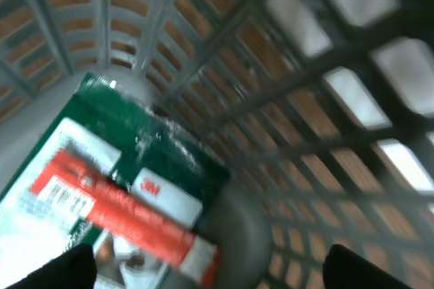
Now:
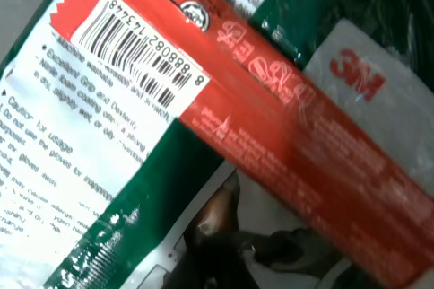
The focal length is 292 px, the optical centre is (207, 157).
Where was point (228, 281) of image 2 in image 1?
on the gripper
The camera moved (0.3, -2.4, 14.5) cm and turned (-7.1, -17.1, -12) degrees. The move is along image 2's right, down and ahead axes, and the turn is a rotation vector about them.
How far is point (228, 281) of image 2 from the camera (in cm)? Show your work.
In image 1: it moves with the camera, so can't triangulate
Depth ≈ 7.0 cm
